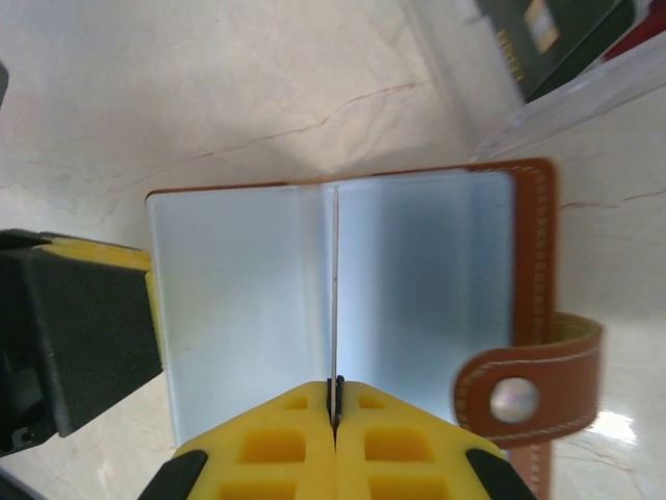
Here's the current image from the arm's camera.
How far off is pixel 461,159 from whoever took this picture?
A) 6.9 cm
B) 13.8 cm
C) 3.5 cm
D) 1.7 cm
B) 13.8 cm
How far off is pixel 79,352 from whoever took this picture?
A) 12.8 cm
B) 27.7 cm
A) 12.8 cm
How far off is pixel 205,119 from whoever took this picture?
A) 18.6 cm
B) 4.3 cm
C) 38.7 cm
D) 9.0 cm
A) 18.6 cm
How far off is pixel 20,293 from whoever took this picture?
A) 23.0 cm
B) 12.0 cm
B) 12.0 cm
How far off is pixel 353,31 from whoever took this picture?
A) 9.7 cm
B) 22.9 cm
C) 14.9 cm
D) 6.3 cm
C) 14.9 cm
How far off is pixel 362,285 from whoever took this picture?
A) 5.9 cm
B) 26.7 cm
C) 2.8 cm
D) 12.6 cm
D) 12.6 cm
